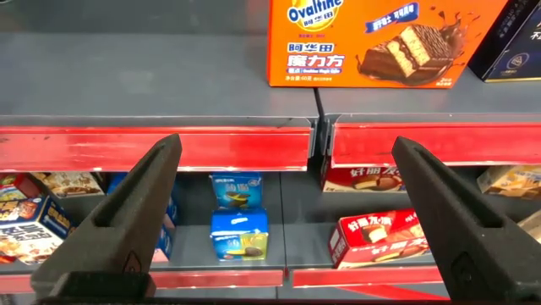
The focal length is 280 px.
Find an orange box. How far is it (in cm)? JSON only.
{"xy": [372, 42], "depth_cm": 23.2}
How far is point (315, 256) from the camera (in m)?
0.581
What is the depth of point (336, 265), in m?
0.556
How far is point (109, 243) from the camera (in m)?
0.070
